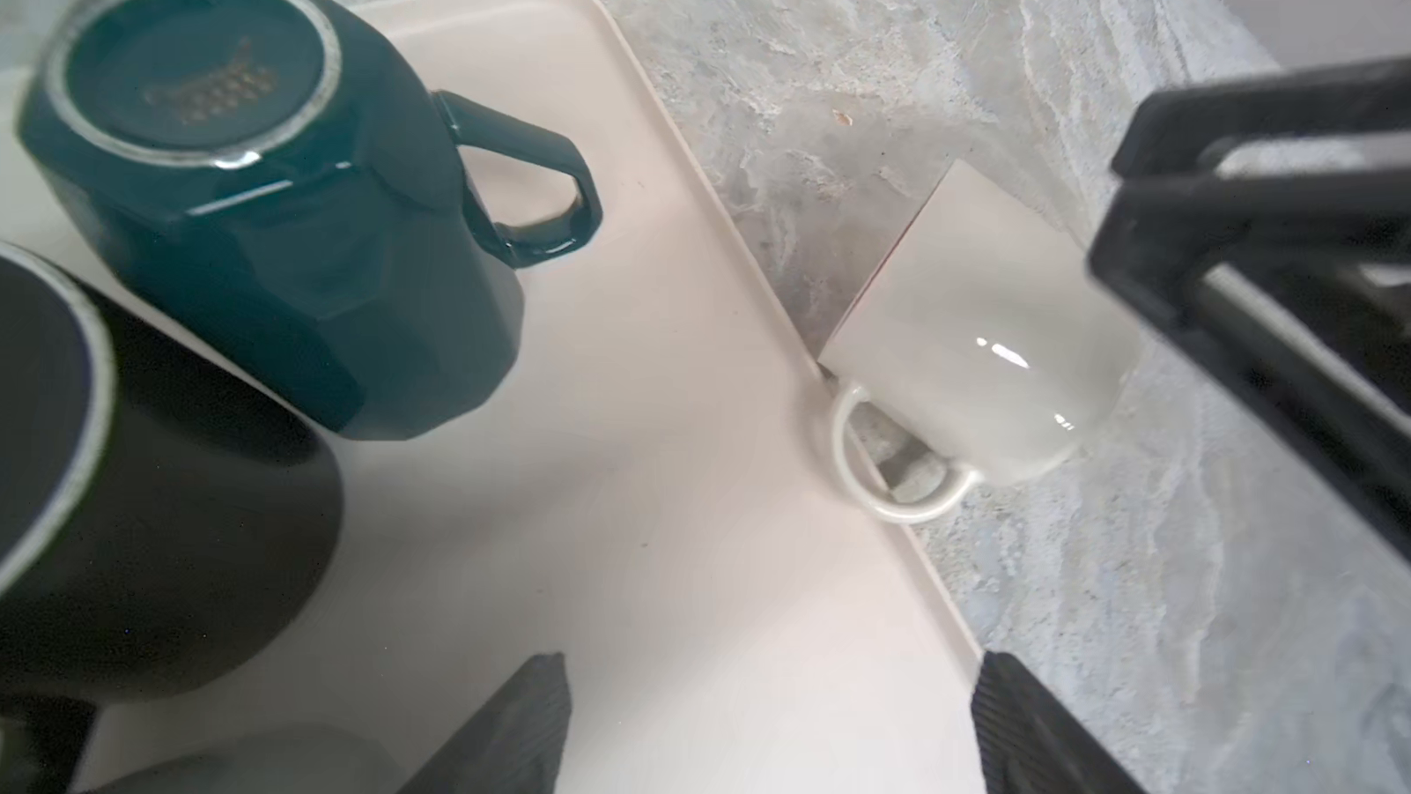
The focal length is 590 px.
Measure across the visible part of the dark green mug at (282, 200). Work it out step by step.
True span ≈ 7.2 cm
Endpoints: (199, 335), (384, 37)
Apparent span = √((384 - 199)² + (335 - 37)²) = 351 px
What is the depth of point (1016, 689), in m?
0.08
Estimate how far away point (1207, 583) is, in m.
0.24
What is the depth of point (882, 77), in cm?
31.6
